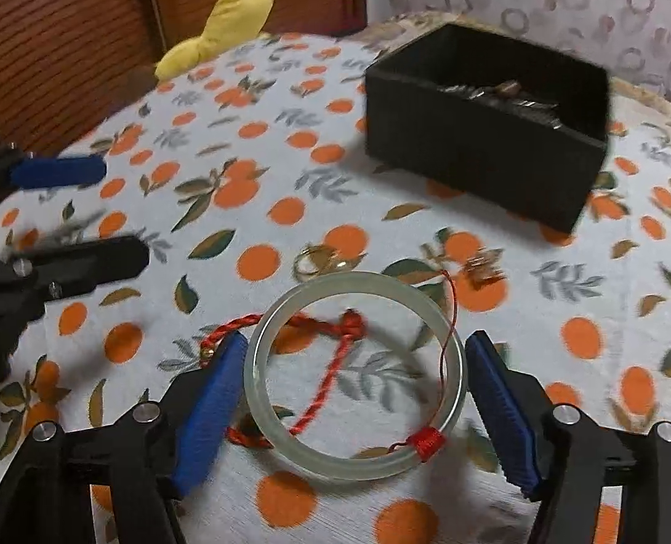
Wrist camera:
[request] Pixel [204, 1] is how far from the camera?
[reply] Approx. 0.681 meters
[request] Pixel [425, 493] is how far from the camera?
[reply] Approx. 0.110 meters
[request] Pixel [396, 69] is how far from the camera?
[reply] Approx. 0.196 meters
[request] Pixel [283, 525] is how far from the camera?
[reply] Approx. 0.107 meters
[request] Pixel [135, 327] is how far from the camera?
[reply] Approx. 0.159 meters
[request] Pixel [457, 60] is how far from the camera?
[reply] Approx. 0.247 meters
